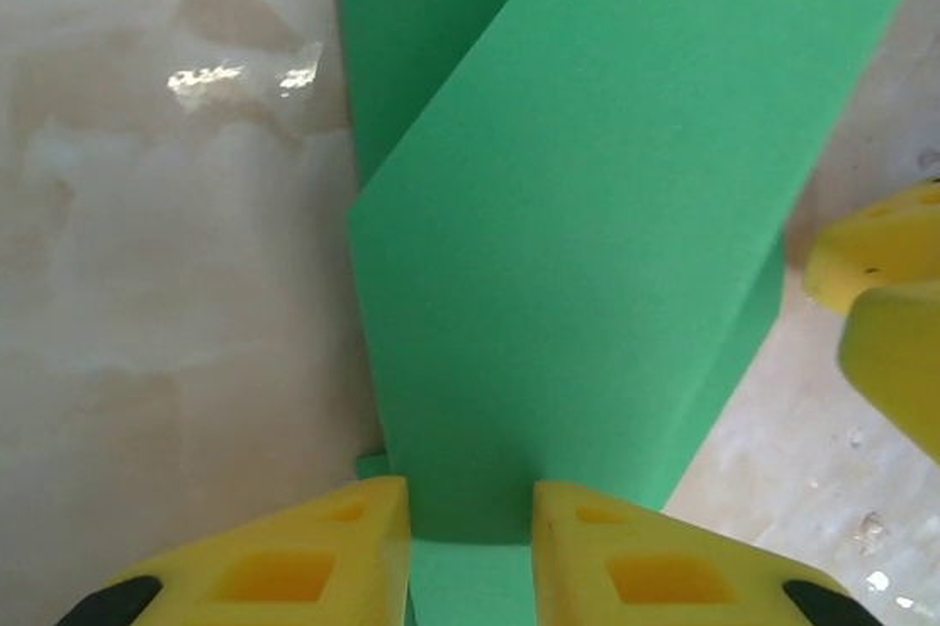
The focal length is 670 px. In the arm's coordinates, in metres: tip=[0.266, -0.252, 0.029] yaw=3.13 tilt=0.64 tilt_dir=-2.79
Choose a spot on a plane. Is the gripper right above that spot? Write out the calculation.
Plane: pixel (581, 194)
Spot straight below the gripper: (450, 490)
Error right in the image ≈ 0.017 m
Error up in the image ≈ 0.043 m
Image right, in the arm's axes = (cos(yaw), sin(yaw)) = (cos(3.13), sin(3.13)) = (-1.000, 0.012)
Image up, in the arm's axes = (-sin(yaw), cos(yaw)) = (-0.012, -1.000)
Move = error right * image right + error up * image up = 0.017 * (-1.000, 0.012) + 0.043 * (-0.012, -1.000) = (-0.018, -0.043) m
Target = tip + move = (0.266, -0.252) + (-0.018, -0.043) = (0.248, -0.295) m
Length of the move = sqrt((-0.018)^2 + (-0.043)^2) = 0.047 m
Lined up (within 0.02 m)? 0.047 >= 0.02, so no
